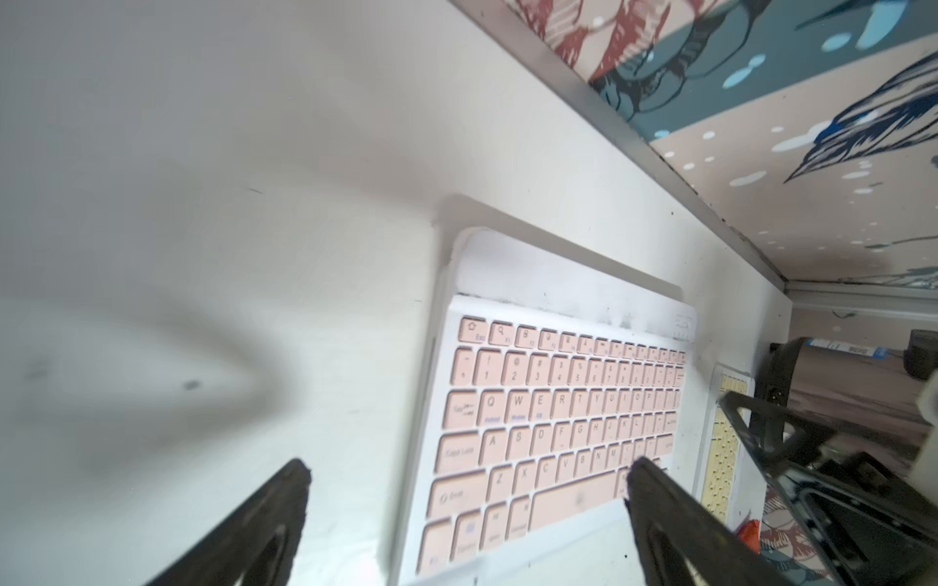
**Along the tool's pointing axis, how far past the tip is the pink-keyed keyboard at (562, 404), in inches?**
about 2.7 inches

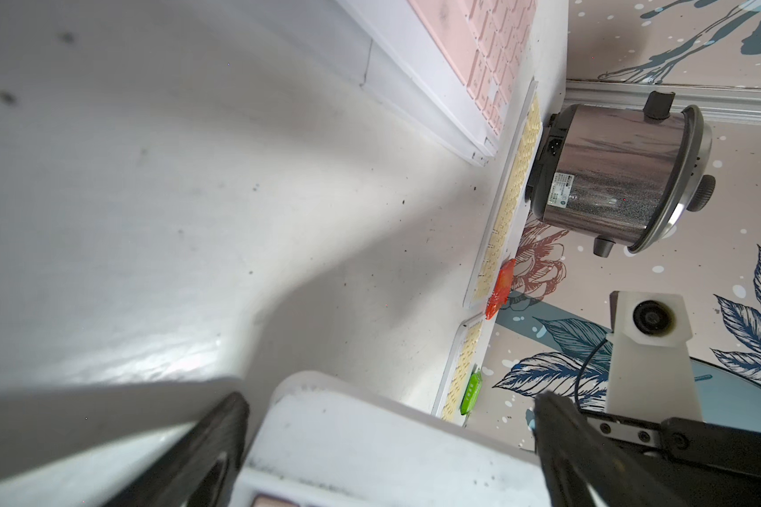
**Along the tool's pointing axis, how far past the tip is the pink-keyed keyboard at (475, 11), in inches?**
about 3.8 inches

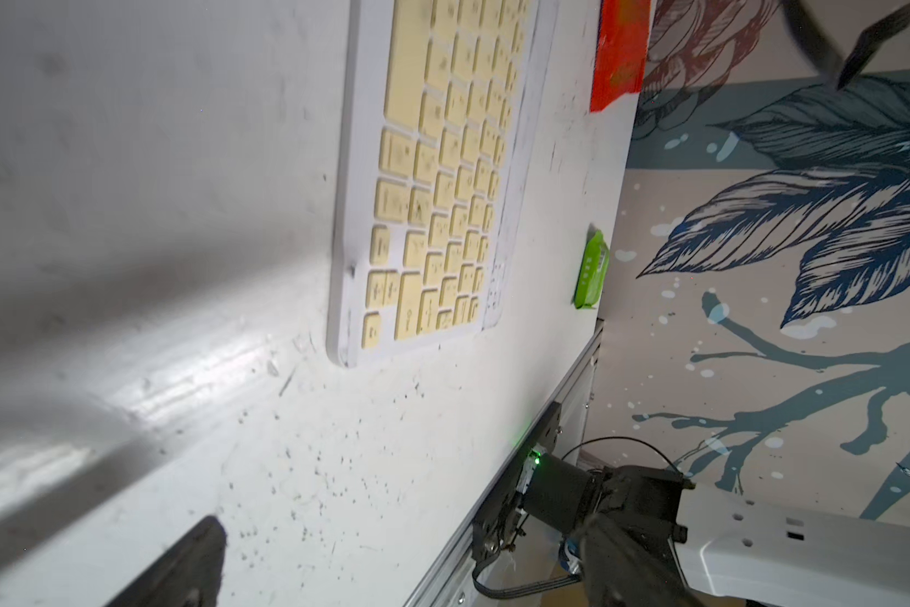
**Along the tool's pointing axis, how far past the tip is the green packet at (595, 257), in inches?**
about 12.7 inches

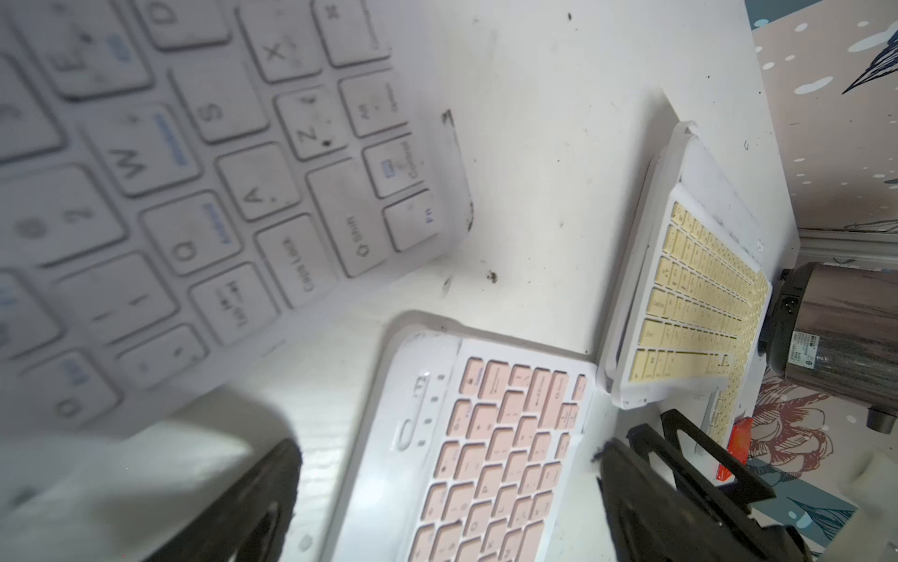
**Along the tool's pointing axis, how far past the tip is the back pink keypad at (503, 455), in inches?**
about 1.4 inches

